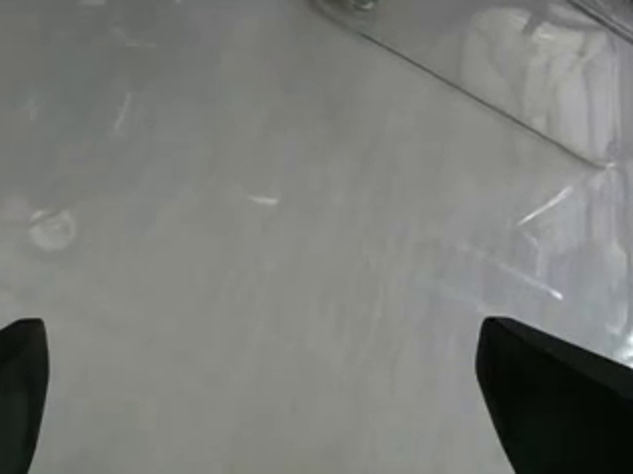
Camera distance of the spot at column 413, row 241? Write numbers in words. thirty-two centimetres
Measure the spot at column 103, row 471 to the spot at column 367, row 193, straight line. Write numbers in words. seventeen centimetres
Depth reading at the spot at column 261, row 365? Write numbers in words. twenty-six centimetres
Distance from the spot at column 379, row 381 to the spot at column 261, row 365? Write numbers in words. five centimetres
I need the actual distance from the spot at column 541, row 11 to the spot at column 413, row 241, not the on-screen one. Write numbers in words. twenty-two centimetres
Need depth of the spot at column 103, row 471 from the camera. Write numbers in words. twenty-one centimetres
